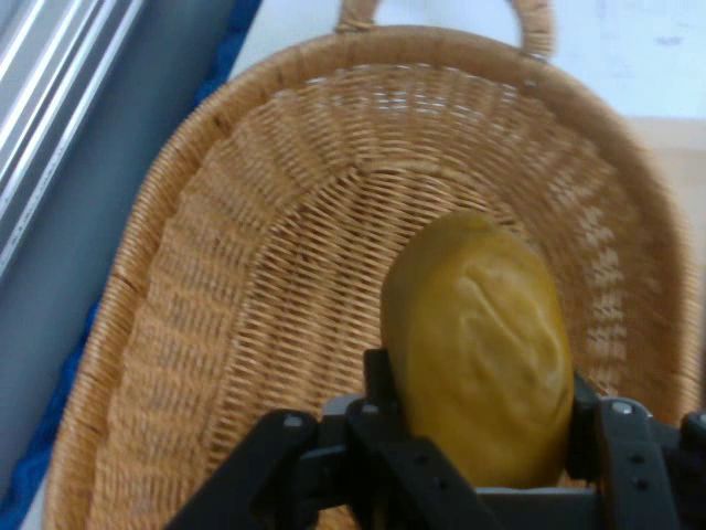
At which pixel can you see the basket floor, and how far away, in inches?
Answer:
(276, 330), 15 in
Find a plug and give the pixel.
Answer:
plug not visible
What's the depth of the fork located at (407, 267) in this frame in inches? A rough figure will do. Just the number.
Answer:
fork not found
